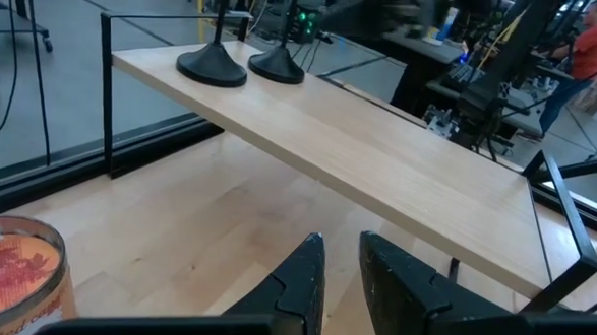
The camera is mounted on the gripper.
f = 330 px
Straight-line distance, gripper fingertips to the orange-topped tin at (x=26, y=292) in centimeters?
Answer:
19.7cm
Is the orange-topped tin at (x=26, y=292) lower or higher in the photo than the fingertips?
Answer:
lower
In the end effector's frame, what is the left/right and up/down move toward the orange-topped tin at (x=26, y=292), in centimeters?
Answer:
left 17.5cm / down 6.8cm
